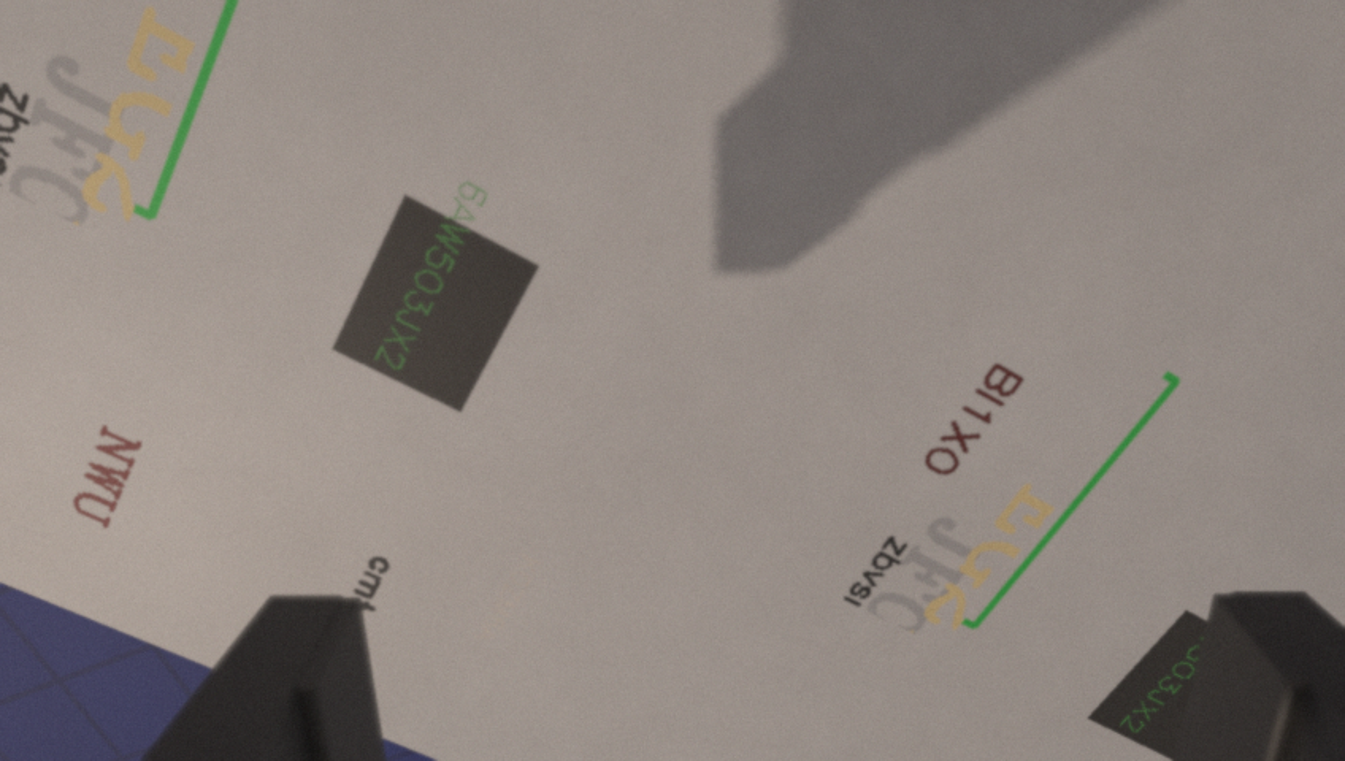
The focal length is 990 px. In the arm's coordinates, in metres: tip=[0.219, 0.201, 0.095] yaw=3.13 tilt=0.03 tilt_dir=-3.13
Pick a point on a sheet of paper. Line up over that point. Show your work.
Sheet of paper: at (684, 354)
Spot straight below the gripper: (735, 426)
Gap right in the image ≈ -0.008 m
Gap up in the image ≈ 0.014 m
Image right, in the arm's axes = (cos(yaw), sin(yaw)) = (cos(3.13), sin(3.13)) = (-1.000, 0.012)
Image up, in the arm's axes = (-sin(yaw), cos(yaw)) = (-0.012, -1.000)
Move = gap right * image right + gap up * image up = -0.008 * (-1.000, 0.012) + 0.014 * (-0.012, -1.000) = (0.008, -0.014) m
Target = tip + move = (0.219, 0.201) + (0.008, -0.014) = (0.227, 0.187) m
Length of the move = sqrt(0.008^2 + (-0.014)^2) = 0.016 m
Lined up before the move (within 0.02 m)? 0.016 < 0.02, so yes
